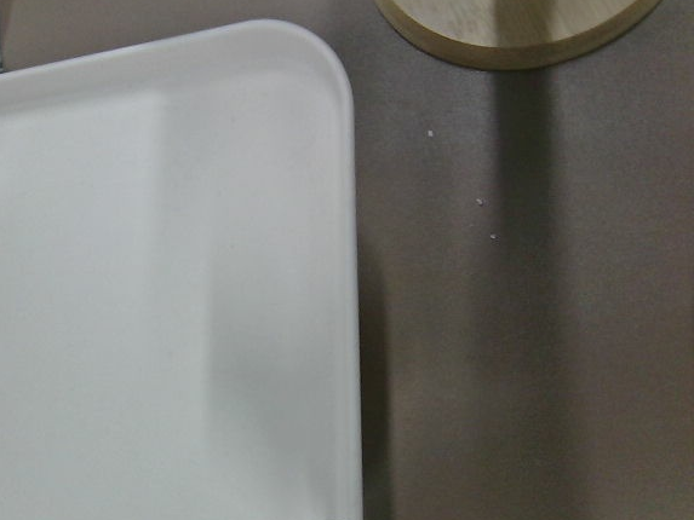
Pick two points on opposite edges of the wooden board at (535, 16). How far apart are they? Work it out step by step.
True size: about 11.4 cm
Opposite edges: (385, 16), (643, 16)
Apparent size = 643 - 385 = 258 px
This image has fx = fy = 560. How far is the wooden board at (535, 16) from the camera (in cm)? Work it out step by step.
Depth = focal length * true size / apparent size = 560 * 11.4 / 258 = 24.7 cm
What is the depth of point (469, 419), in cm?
24.3
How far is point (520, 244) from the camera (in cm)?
24.8
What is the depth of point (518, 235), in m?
0.25
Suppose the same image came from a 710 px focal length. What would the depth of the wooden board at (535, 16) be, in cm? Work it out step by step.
Depth = focal length * true size / apparent size = 710 * 11.4 / 258 = 31.4 cm
